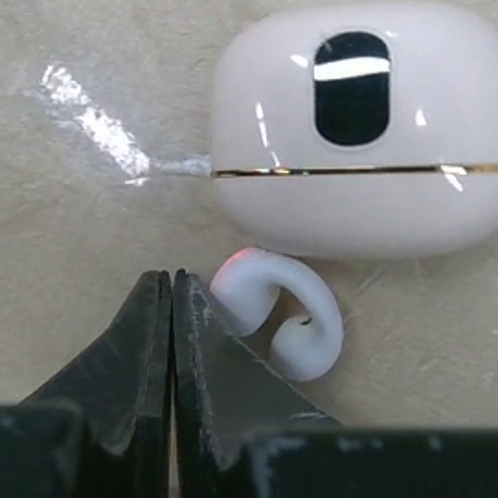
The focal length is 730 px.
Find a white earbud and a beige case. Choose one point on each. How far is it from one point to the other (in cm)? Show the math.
White earbud: at (305, 346), depth ≈ 13.6 cm
Beige case: at (432, 186), depth ≈ 11.5 cm
Difference in the image plane ≈ 3.4 cm
Depth difference = 13.6 − 11.5 = 2.1 cm
Total distance = √(difference in the image plane² + depth difference²) = √(3.4² + 2.1²) = 4.0 cm
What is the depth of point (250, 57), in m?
0.126
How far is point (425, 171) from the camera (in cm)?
11.5
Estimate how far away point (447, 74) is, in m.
0.116
